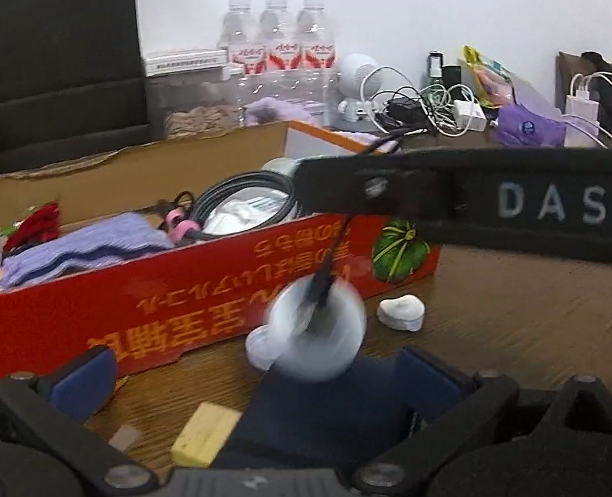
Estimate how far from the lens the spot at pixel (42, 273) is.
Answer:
About 18.4 cm.
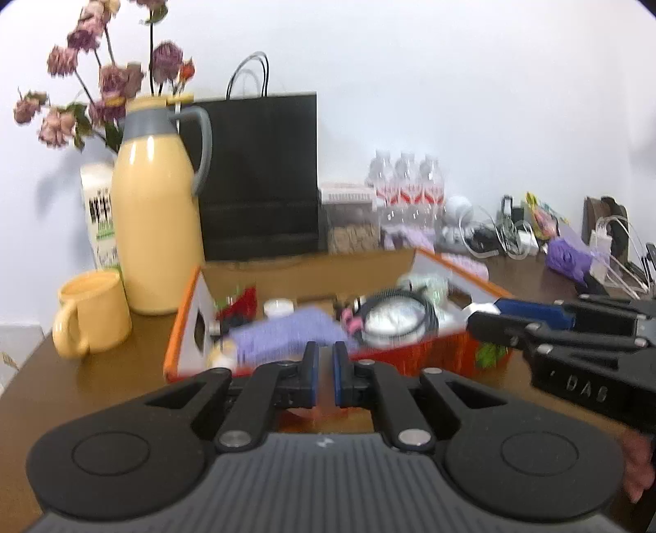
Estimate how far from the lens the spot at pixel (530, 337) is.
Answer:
About 13.0 cm.
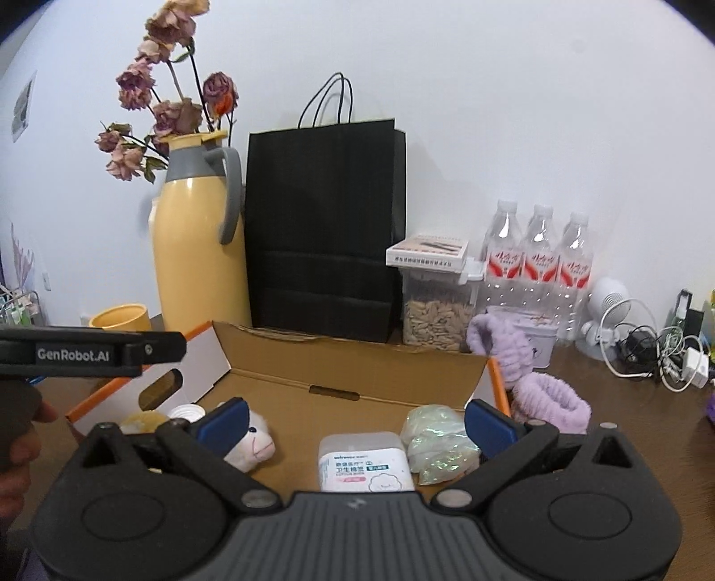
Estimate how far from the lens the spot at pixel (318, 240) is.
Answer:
About 49.6 cm.
